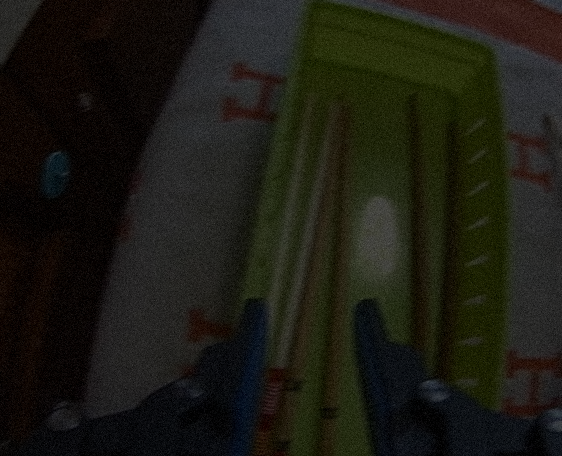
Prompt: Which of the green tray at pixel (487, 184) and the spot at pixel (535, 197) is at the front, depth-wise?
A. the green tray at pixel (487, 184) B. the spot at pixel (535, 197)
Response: A

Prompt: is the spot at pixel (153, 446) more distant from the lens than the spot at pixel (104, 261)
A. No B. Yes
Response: A

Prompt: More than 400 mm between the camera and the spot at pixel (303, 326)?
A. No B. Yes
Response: A

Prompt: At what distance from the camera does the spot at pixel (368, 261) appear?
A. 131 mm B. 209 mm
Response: B

